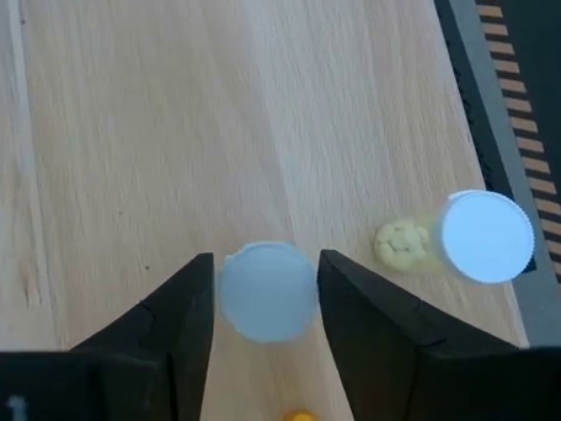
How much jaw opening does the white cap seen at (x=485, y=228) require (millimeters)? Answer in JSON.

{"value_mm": 27}

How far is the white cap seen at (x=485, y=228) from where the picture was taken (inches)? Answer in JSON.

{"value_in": 4.5}

